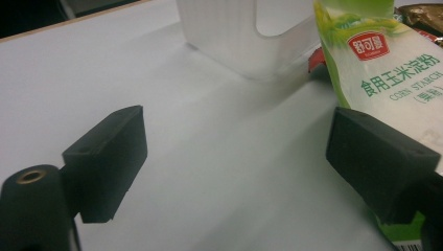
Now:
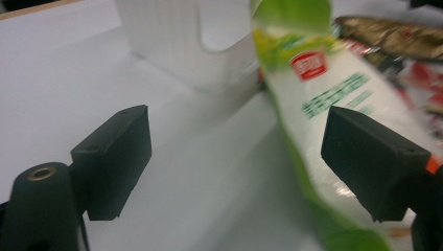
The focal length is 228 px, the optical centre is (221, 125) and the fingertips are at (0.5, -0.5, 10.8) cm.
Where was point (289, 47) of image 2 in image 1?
[348, 27]
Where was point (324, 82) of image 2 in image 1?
[385, 62]
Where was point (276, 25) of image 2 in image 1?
[334, 6]
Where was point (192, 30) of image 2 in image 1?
[248, 18]
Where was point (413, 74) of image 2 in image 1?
out of view
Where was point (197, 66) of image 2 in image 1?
[250, 52]
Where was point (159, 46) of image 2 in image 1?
[213, 36]
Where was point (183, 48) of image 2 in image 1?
[236, 35]
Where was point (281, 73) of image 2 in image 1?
[339, 51]
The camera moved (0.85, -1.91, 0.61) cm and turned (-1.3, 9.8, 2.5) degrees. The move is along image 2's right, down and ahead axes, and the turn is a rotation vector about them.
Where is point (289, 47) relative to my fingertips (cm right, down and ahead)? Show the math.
In image 1: (348, 27)
Lens distortion: small
With the camera's turn undone = (348, 27) rotated by (1.3, -9.8, -2.5) degrees = (298, 24)
Parallax in y = 24 − 47 = -23 px
Pixels from centre = 24 − 125 = -101 px
Depth = (focal length × move down − pixels from centre × move ahead) / parallax = (228 × (-1.91) − (-101) × 0.61) / (-23) = (-435.48 − (-61.61)) / (-23) = -373.87 / (-23) = 16.3 cm
Right of the camera = (x − centre x) × depth / focal length = (289 − 221) × 16.3 / 228 = 4.9 cm
Down from the camera = (y − centre y) × depth / focal length = (47 − 125) × 16.3 / 228 = -5.6 cm
Offset = (right, down, depth) − fingertips = (4.9, -5.6, 16.3) − (0.5, -0.5, 10.8) = (4.4, -5.1, 5.5) cm
Is that point where the fingertips would close? no
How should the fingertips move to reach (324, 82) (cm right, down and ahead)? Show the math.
In image 1: (385, 62)
Lens distortion: small
With the camera's turn undone = (385, 62) rotated by (1.3, -9.8, -2.5) degrees = (330, 57)
Parallax in y = 57 − 82 = -25 px
Pixels from centre = 57 − 125 = -68 px
Depth = (focal length × move down − pixels from centre × move ahead) / parallax = (228 × (-1.91) − (-68) × 0.61) / (-25) = (-435.48 − (-41.48)) / (-25) = -394 / (-25) = 15.8 cm
Right of the camera = (x − centre x) × depth / focal length = (324 − 221) × 15.8 / 228 = 7.1 cm
Down from the camera = (y − centre y) × depth / focal length = (82 − 125) × 15.8 / 228 = -3.0 cm
Offset = (right, down, depth) − fingertips = (7.1, -3.0, 15.8) − (0.5, -0.5, 10.8) = (6.6, -2.5, 5.0) cm
Is that point where the fingertips would close? no
